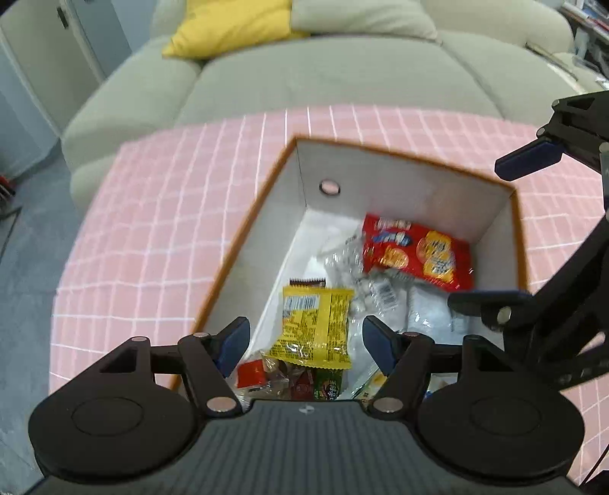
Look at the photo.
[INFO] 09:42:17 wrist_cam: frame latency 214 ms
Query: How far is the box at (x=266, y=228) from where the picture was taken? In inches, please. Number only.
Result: 9
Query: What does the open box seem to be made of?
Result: Cardboard, it seems.
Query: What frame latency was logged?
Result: The logged frame latency was 214 ms.
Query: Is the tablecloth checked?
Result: Yes, it is.
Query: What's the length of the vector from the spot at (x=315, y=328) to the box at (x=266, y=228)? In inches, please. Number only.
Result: 4
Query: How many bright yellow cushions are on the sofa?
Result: There is one bright yellow cushion.
